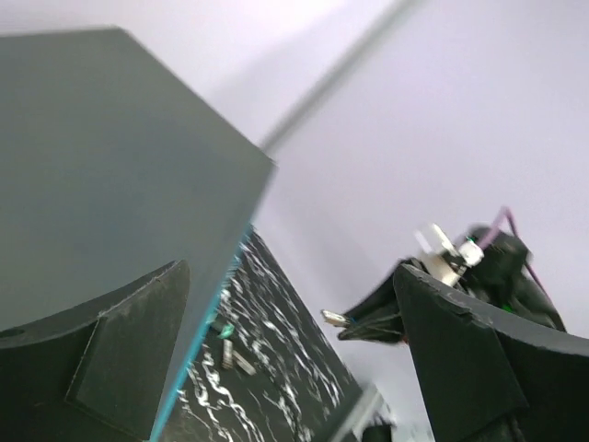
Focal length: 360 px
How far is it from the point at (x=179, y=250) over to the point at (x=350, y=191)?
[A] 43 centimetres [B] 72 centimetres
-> B
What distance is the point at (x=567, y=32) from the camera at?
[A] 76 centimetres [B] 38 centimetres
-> A
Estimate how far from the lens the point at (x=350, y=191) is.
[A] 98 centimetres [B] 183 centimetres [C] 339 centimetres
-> A
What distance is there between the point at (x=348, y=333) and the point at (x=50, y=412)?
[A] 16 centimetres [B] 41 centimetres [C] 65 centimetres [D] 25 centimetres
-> B
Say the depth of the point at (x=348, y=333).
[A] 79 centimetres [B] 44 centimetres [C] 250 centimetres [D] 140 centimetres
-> B
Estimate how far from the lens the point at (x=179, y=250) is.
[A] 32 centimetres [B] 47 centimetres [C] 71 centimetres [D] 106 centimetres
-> A
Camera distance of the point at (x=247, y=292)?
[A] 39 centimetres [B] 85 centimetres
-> B
